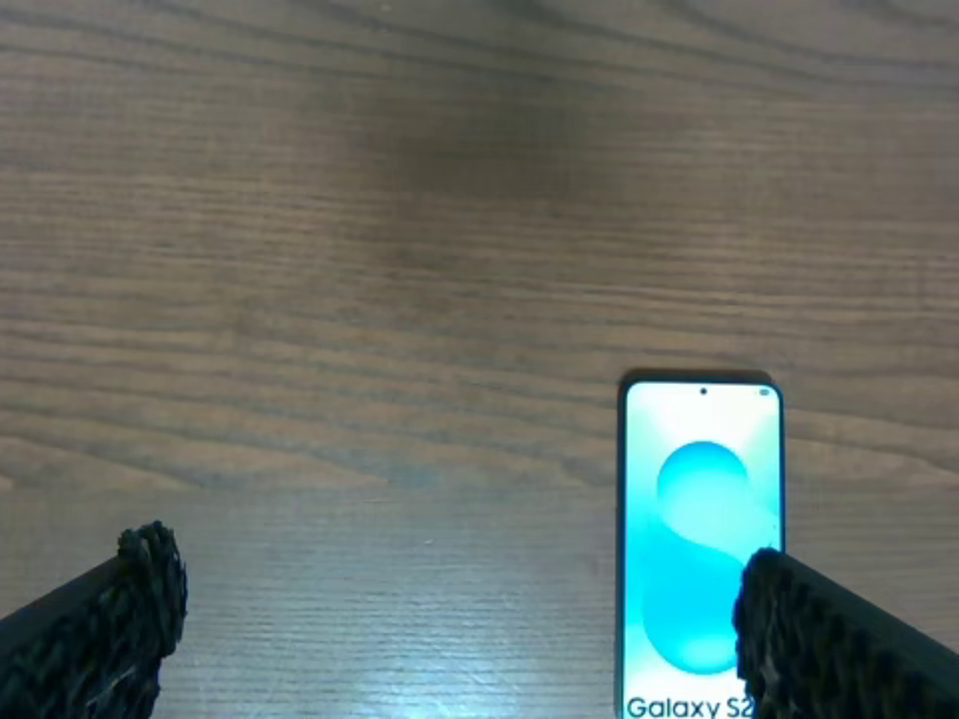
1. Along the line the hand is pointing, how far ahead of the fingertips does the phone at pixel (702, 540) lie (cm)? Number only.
15
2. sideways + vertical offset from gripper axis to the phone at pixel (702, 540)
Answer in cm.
11 to the right, 13 down
